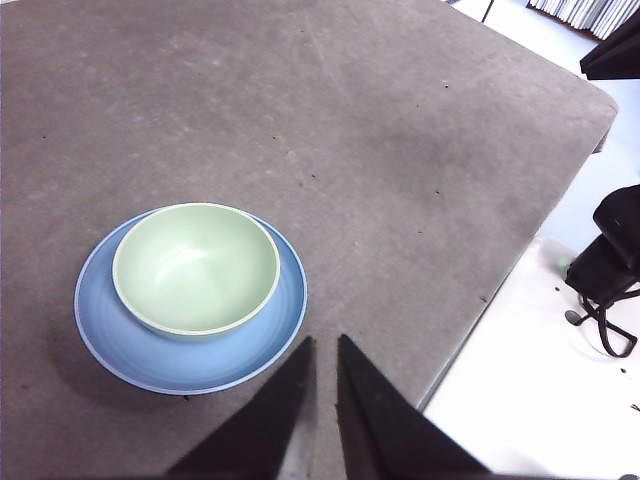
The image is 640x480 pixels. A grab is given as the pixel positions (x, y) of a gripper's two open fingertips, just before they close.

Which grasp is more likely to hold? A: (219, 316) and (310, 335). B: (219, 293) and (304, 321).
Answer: A

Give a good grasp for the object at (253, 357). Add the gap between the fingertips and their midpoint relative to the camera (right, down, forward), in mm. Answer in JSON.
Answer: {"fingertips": [[230, 300], [254, 390]], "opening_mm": 89, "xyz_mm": [-77, 92, 407]}

